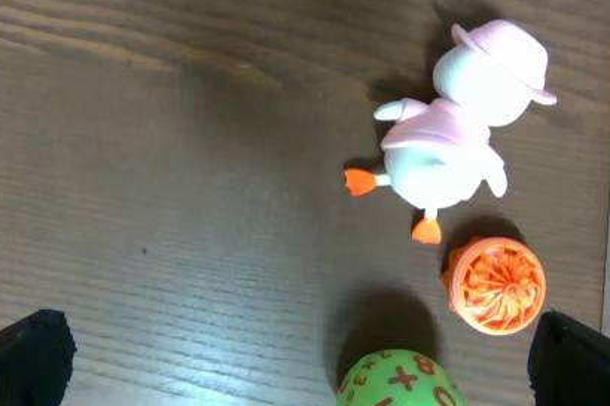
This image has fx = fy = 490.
What vertical direction in the picture is the green ball from the small orange wheel, up or down?
Options: up | down
down
Is the small orange wheel narrow enough to fit between the fingers when they open to 1 inch?
Options: No | Yes
No
To bring the green ball to the small orange wheel, should the robot move it toward the left or the right side of the image?
Options: right | left
right
The location of the duck at (442, 159): how do I move the green ball at (399, 396) there, using the camera's left/right, up/down and forward/back?
Options: left by 0.9 inches, up by 4.3 inches, forward by 0.6 inches | left by 0.9 inches, down by 4.3 inches, forward by 0.6 inches | right by 0.9 inches, up by 4.3 inches, forward by 0.6 inches | right by 0.9 inches, down by 4.3 inches, forward by 0.6 inches
right by 0.9 inches, up by 4.3 inches, forward by 0.6 inches
